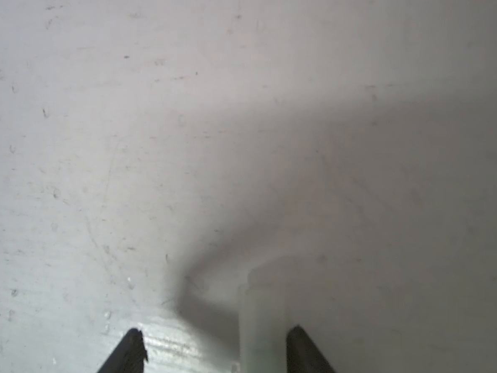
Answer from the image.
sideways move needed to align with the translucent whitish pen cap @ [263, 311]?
Right by 0.7 inches.
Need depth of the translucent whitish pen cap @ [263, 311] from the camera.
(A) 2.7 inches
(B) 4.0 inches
B
